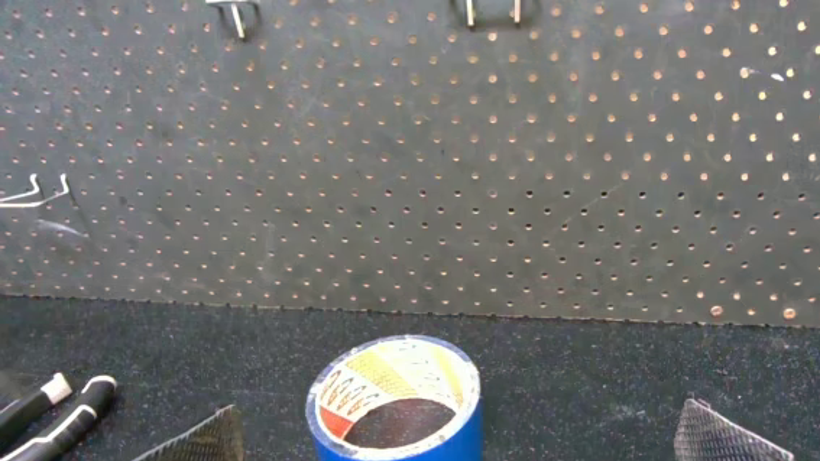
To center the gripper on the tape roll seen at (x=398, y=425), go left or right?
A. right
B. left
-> B
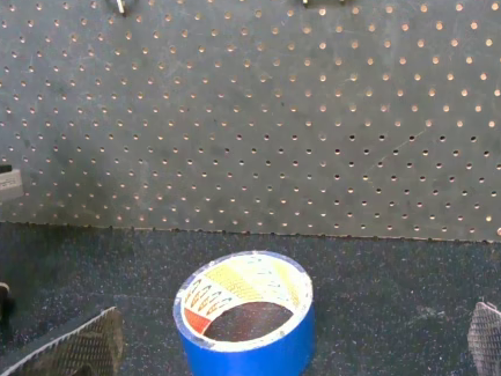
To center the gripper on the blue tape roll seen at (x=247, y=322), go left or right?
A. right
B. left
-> B
